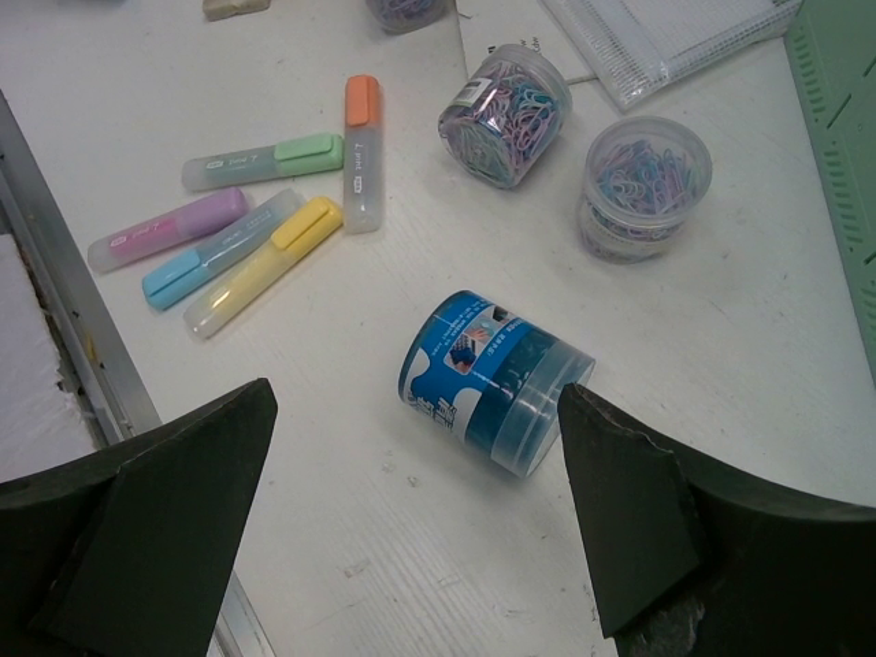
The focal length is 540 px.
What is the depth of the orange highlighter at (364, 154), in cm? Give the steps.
True size ≈ 2.4 cm
Endpoints: (345, 154), (382, 154)
Apparent size = 382 - 345 = 37 px
Depth = focal length · true size / apparent size = 540 · 2.4 / 37 = 35.0 cm
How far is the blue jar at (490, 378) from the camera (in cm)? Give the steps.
True size ≈ 6.0 cm
Endpoints: (457, 437), (524, 321)
Apparent size = √((524 - 457)² + (437 - 321)²) = 134 px
Depth = focal length · true size / apparent size = 540 · 6.0 / 134 = 24.2 cm
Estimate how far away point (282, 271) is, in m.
0.336
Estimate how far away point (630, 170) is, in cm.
26.5
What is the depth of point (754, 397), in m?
0.262
